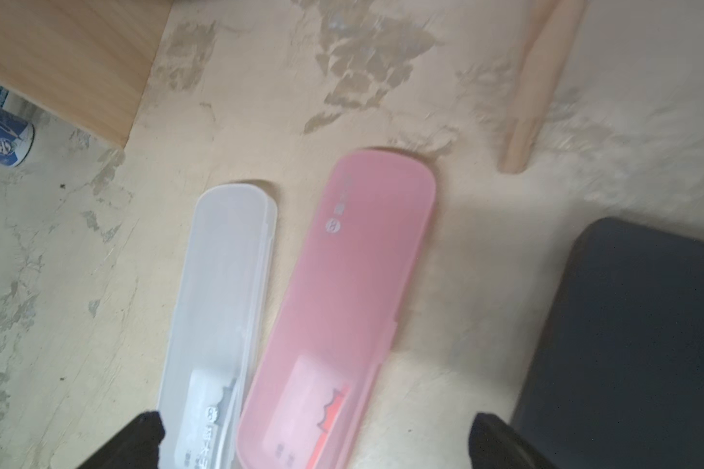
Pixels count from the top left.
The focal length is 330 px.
Operator: How far off is the floor pink case at (x=349, y=323) from the hand's fingertips? Answer in a sentence.
Robot: The separation between the fingertips and the floor pink case at (x=349, y=323) measures 130 millimeters.
